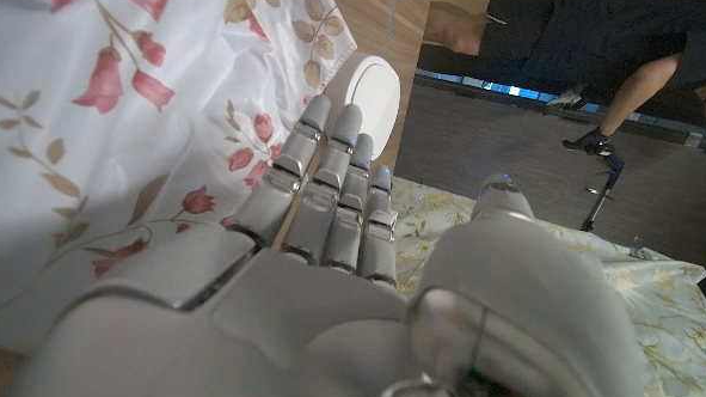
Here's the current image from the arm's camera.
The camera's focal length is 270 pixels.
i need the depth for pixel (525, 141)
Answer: 1.713 meters
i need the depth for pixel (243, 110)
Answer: 0.208 meters
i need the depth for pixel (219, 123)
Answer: 0.200 meters
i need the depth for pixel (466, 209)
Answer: 0.934 meters
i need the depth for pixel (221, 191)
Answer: 0.211 meters
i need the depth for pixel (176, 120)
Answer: 0.182 meters
